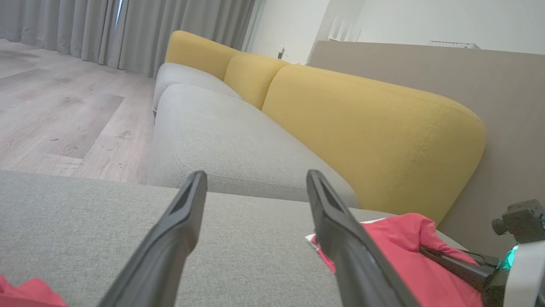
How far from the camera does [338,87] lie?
1.06m

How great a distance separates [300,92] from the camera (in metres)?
1.29

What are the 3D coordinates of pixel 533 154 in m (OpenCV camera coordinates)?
(0.727, 0.002, 0.725)

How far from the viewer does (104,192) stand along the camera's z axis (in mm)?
299

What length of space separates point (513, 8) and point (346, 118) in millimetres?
881

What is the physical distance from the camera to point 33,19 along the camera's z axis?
2.49m

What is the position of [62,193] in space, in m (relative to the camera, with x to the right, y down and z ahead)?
(-0.239, 0.046, 0.269)

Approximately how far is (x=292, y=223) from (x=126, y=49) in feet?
11.20

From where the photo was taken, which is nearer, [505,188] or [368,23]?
[505,188]

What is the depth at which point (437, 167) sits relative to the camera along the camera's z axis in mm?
739

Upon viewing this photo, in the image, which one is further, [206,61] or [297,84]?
[206,61]

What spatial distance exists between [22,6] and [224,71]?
89.18 inches

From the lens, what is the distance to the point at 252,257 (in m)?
0.27

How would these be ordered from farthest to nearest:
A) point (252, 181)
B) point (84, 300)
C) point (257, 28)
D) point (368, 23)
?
point (257, 28) > point (368, 23) > point (252, 181) > point (84, 300)

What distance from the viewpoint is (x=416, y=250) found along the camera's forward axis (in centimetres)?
33.8

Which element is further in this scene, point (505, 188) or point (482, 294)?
point (505, 188)

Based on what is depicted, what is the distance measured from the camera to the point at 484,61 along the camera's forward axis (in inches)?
34.64

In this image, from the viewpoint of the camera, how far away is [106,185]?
0.32 m

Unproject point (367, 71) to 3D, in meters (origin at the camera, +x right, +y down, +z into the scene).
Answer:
(0.491, -0.425, 1.357)

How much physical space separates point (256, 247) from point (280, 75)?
137.8cm

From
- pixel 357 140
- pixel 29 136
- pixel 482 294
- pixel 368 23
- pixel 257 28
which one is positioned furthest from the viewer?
pixel 257 28

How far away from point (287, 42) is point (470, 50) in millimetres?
1561

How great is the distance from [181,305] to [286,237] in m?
0.17
